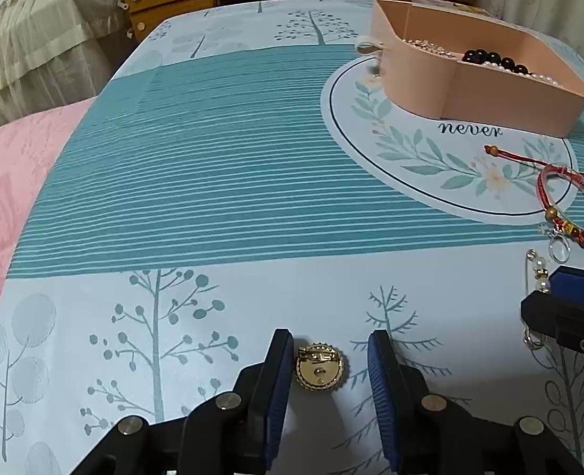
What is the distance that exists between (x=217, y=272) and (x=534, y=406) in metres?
0.159

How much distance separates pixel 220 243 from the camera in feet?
0.519

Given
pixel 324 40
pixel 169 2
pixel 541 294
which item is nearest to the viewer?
pixel 541 294

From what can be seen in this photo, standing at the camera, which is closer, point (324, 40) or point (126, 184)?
point (126, 184)

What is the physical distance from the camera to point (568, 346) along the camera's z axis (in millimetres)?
88

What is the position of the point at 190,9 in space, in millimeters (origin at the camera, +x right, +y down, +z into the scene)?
(-362, -771, 873)

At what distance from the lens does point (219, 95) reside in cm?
23.3

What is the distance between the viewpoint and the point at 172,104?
23.6 centimetres

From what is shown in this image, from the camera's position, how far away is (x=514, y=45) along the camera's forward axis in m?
0.234

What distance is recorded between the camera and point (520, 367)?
109mm

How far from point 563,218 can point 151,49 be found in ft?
1.410

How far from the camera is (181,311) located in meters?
0.140

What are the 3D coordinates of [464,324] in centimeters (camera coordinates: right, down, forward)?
(7.5, 3.8, 12.4)

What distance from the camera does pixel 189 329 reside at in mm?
135

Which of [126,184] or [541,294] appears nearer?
[541,294]

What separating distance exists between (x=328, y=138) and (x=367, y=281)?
97 millimetres

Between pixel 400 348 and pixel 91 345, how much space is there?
146 mm
